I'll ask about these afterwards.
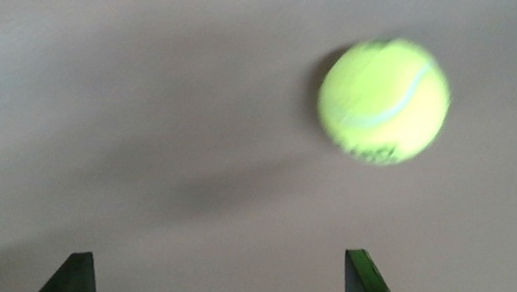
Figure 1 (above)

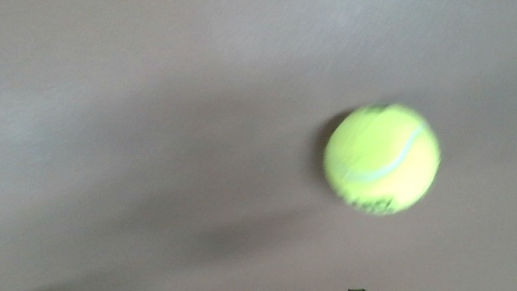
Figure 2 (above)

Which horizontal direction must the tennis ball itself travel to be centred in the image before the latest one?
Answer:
left
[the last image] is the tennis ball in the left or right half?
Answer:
right
